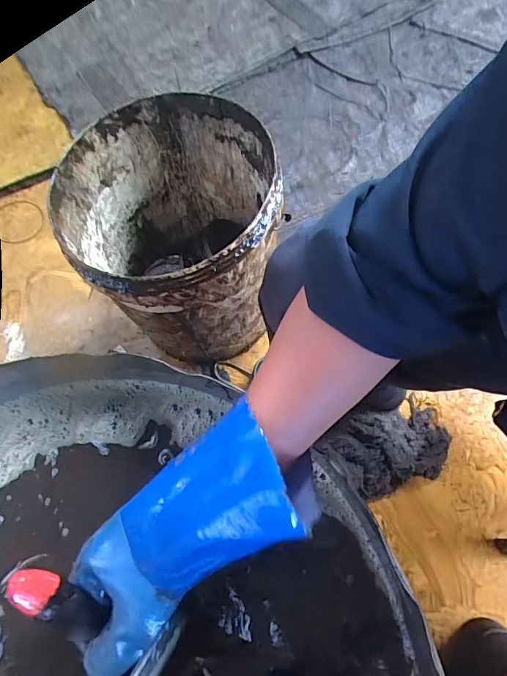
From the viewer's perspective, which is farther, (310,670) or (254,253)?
(254,253)

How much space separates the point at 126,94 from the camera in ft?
3.467

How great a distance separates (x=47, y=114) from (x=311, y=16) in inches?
25.91

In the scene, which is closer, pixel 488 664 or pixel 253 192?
pixel 488 664

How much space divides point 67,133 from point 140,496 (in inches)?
39.23

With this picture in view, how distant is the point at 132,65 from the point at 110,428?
3.290 feet

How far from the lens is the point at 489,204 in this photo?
0.196 meters

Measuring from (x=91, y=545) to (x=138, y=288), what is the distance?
12.02 inches

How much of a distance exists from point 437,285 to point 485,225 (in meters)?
0.055

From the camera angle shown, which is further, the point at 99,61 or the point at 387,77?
the point at 99,61

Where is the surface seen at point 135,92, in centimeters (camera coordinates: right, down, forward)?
(-29.2, -60.6, 105.6)

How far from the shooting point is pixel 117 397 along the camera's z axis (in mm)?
459

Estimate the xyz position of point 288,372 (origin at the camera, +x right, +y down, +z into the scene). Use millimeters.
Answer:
(22, 22, 273)

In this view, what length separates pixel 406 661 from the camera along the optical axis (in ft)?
1.156

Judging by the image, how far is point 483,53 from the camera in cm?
85.3

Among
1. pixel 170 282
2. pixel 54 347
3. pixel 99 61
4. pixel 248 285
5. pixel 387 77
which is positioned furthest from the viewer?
pixel 99 61

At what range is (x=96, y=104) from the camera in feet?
3.438

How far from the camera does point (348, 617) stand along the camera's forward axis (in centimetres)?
37.3

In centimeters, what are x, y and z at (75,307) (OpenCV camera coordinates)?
(-35.8, -6.1, 86.4)

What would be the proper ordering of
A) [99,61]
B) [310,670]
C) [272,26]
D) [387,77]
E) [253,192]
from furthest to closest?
1. [99,61]
2. [272,26]
3. [387,77]
4. [253,192]
5. [310,670]

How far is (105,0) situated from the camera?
123.1 centimetres

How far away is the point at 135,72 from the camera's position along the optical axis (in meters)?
1.056

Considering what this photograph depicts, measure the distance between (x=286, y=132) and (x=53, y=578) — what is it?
2.927 ft
